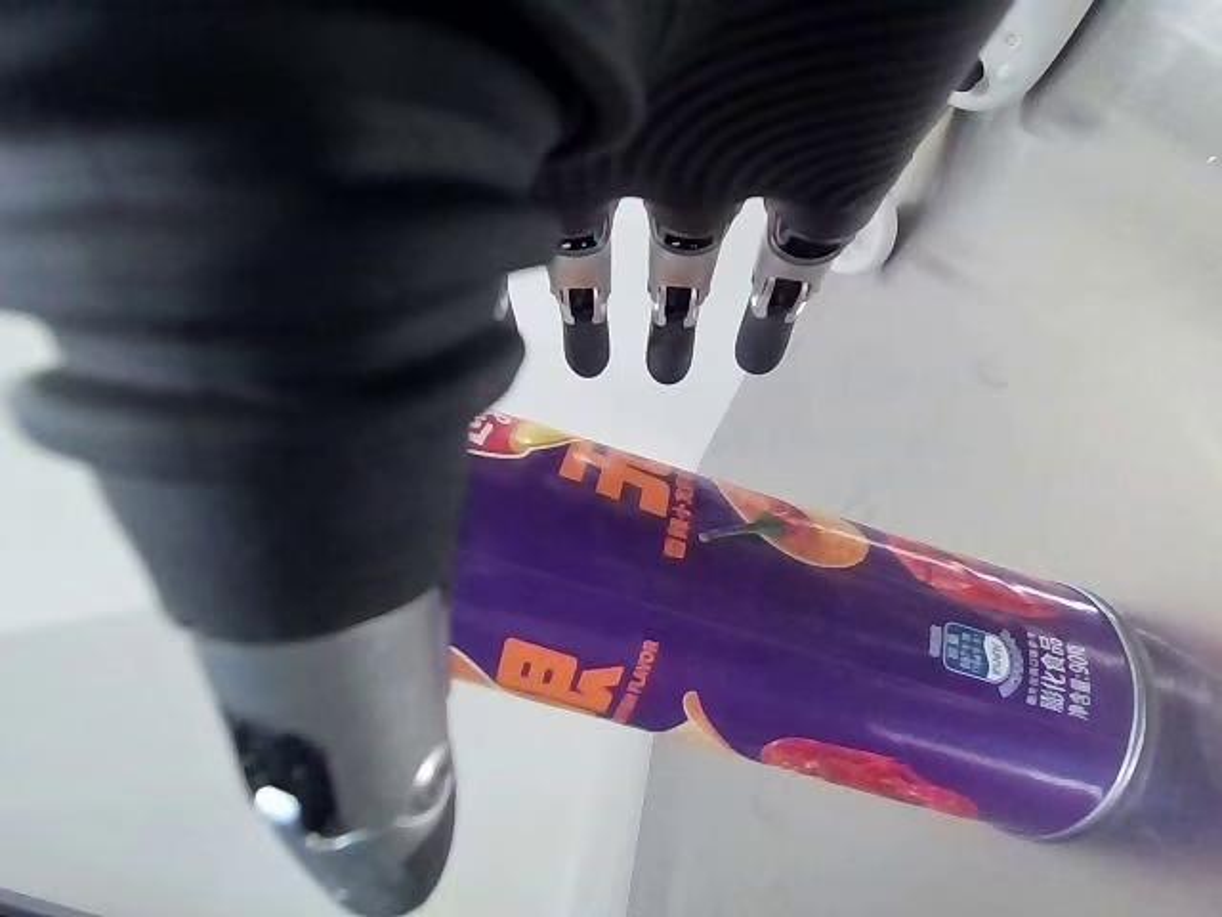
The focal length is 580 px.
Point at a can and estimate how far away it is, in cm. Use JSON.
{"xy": [642, 593], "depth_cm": 11.9}
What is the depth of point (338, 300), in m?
0.043
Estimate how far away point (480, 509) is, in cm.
12.0
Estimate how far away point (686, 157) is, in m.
0.081
